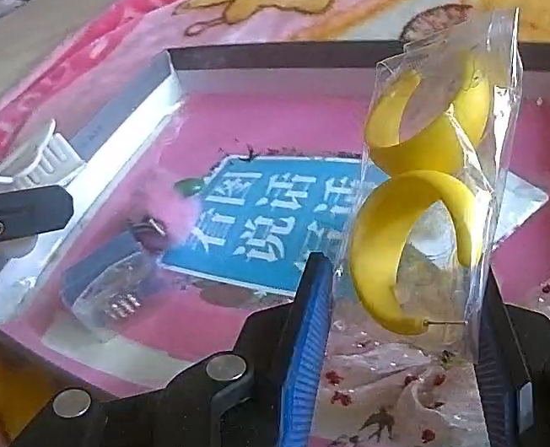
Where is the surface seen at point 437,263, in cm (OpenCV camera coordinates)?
(3.4, 0.9, 10.7)

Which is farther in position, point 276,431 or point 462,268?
point 462,268

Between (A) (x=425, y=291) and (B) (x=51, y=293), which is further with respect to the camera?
(B) (x=51, y=293)

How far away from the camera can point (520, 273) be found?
7.54 inches

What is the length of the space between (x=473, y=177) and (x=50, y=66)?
520 millimetres

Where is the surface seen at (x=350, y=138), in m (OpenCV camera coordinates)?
(0.041, -0.046, 0.280)

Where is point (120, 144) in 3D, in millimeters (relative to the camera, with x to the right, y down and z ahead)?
(-103, -48, 329)

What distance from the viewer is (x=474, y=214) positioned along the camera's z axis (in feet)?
0.34

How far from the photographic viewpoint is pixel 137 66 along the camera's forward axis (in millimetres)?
437

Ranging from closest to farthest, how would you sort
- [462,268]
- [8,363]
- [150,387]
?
1. [462,268]
2. [150,387]
3. [8,363]

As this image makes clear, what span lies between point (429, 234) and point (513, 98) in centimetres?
3.9

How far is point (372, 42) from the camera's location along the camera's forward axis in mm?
284

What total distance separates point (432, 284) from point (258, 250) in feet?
0.47

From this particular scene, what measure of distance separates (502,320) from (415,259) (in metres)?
0.03

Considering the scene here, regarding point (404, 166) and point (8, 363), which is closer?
point (404, 166)

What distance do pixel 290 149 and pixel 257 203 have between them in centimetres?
4.5

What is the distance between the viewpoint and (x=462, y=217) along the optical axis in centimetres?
10.2

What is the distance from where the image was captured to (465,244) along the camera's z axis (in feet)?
0.33

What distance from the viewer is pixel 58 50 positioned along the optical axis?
0.54 meters

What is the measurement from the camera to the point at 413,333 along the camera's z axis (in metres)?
0.11

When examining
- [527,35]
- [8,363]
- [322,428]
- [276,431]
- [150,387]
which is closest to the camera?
[276,431]

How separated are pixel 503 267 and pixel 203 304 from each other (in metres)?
0.13

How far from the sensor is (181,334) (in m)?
0.23
